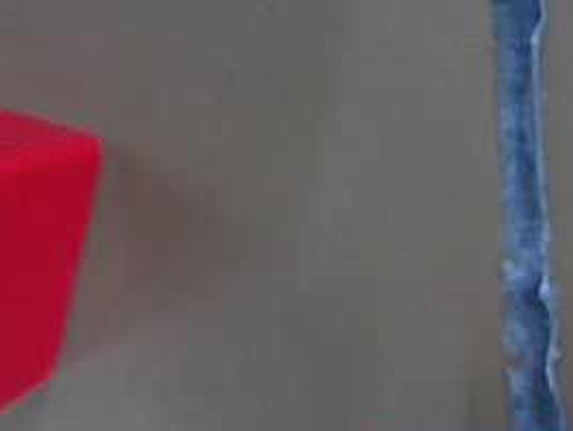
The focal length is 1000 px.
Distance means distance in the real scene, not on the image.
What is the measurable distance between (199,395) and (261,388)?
0.013 metres

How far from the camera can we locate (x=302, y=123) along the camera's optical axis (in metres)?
0.185

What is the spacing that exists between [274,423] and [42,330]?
0.046 meters

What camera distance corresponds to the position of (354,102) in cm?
18.1

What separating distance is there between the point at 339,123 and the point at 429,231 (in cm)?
2.6

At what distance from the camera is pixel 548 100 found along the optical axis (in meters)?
0.171

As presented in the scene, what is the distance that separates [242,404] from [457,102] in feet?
0.233

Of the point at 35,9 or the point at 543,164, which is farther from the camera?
the point at 35,9

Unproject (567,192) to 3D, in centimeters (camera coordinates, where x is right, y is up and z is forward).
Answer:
(5.0, 0.4, 17.3)

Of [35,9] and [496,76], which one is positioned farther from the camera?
[35,9]

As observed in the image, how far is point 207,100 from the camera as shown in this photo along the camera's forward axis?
0.190 metres

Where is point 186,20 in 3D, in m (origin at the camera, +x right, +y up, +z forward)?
(-0.019, 0.036, 0.188)

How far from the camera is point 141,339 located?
0.661ft

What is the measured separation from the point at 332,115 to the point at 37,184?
5.2cm

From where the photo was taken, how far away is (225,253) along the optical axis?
0.194m

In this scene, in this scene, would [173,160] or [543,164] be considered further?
[173,160]

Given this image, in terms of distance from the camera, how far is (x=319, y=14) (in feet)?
0.593

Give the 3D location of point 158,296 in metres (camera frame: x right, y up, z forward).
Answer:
(-0.024, -0.015, 0.199)

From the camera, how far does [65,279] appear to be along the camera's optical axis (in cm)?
19.9

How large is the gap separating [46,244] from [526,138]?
0.087m

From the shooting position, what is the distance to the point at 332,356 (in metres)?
0.191
